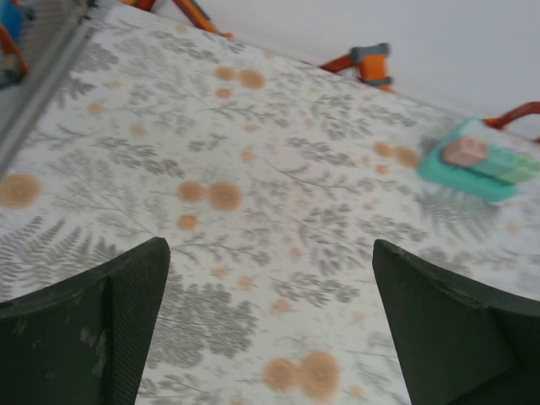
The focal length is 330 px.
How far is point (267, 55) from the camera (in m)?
0.528
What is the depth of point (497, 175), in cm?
47.0
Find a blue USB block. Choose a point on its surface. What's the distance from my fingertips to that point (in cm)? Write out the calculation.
Where the fingertips would meet: at (269, 244), depth ~ 14.9 cm
Blue USB block: at (501, 160), depth ~ 44.1 cm
Forward = object depth - fingertip depth = 44.1 - 14.9 = 29.2 cm
Right of the fingertips ~ 31.5 cm
Down from the fingertips ~ -7.6 cm
Straight-line distance = sqrt(forward**2 + right**2 + down**2) = sqrt(29.2**2 + 31.5**2 + (-7.6)**2) = 43.6 cm
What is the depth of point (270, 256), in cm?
38.3
